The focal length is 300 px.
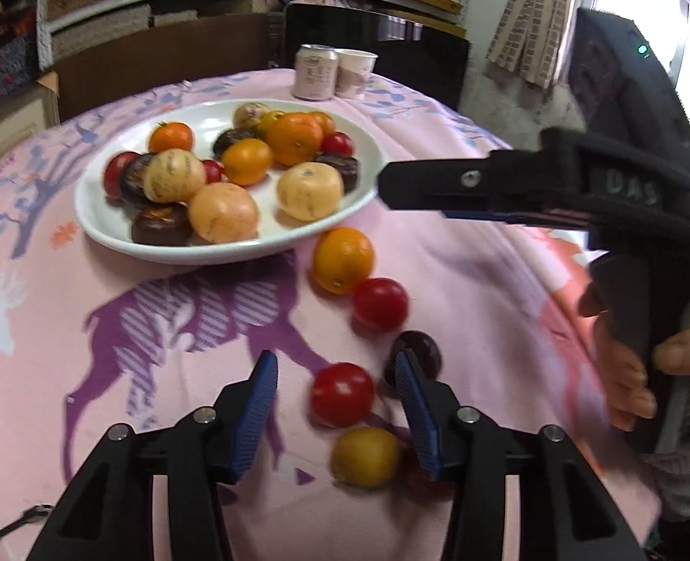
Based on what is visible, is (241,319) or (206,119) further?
(206,119)

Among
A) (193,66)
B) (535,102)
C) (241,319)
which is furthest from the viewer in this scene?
(535,102)

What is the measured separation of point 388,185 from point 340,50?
46.8cm

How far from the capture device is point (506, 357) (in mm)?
162

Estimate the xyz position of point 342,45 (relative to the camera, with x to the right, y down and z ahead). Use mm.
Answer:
(-8, -2119, 2107)

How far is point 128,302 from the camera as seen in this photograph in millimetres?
146

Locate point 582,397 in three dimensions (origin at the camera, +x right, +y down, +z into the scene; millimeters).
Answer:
(163, 79, 146)

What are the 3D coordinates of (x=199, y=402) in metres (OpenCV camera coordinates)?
(-0.068, 0.057, 0.121)

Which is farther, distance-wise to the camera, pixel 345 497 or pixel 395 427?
pixel 395 427

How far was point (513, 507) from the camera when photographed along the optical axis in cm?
10.2

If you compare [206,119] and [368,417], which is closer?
[368,417]

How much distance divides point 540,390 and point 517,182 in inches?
5.59

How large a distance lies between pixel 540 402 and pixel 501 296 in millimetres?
80

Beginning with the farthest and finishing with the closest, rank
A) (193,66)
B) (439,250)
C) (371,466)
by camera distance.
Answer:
(193,66), (439,250), (371,466)

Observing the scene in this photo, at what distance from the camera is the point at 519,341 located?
6.70 inches

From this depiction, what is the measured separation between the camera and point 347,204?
20.4 cm

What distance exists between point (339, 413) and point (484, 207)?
0.094m

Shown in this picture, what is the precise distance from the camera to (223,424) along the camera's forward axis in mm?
70

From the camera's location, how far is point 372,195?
0.600 ft

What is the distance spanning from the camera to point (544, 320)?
18.2cm

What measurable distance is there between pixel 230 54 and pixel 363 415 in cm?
120.9

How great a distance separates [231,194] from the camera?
15.5 cm

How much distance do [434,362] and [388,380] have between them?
2.4 cm
